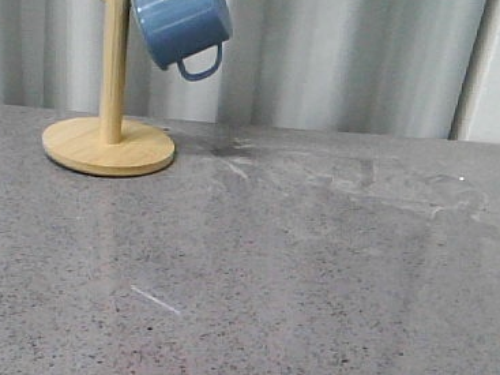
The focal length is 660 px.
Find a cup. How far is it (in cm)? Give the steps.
Location: (181, 10)
Edge pixels: (146, 42), (227, 10)
Size in the image = √((227 - 146)² + (42 - 10)²) = 87 px
Real size ≈ 7.4 cm
Distance = focal length × real size / size in the image = 660 × 7.4 / 87 = 56.1 cm
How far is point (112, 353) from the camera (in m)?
0.362
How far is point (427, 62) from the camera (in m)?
0.732
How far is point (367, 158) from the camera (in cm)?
67.8
